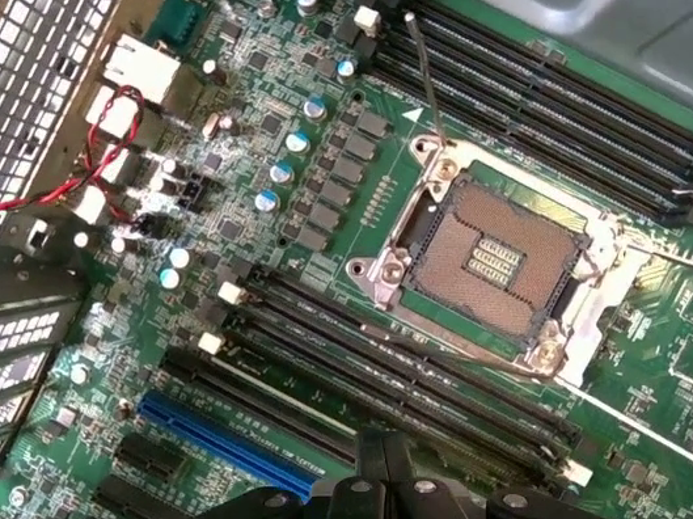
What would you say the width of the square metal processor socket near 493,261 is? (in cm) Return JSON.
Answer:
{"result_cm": 5.8}
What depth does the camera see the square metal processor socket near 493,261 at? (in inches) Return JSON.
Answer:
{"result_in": 8.2}
